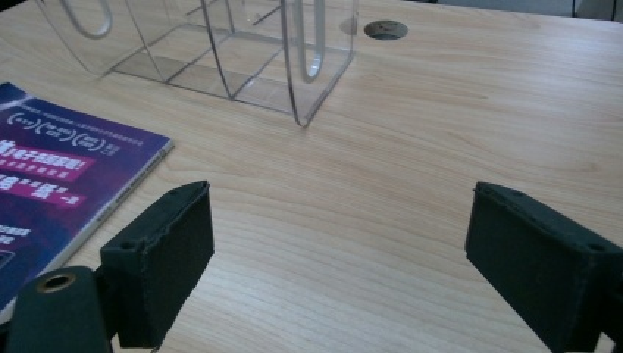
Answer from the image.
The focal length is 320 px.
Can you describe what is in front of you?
I see a light wood-grain tabletop with a clear plastic divided holder at the back, a purple and dark blue printed booklet on the left, and dark gripper jaws on both sides.

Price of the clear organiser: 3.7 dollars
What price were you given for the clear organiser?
3.7 dollars

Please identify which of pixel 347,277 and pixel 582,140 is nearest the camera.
Pixel 347,277.

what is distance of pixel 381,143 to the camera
Approx. 9.7 inches.

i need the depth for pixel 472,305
Approx. 6.6 inches.

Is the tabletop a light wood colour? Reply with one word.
Yes

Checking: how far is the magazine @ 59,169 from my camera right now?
Approx. 9.2 inches.

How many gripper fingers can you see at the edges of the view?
There are two gripper fingers in view.

